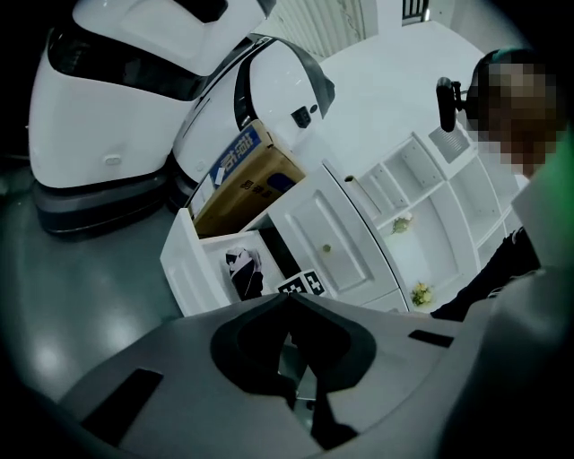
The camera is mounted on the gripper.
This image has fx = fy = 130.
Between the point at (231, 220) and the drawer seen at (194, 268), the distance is 45.4 cm.
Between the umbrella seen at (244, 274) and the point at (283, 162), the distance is 36.6 cm.
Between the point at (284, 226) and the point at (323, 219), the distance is 11.9 cm.
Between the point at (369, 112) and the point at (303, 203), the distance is 106.7 cm.
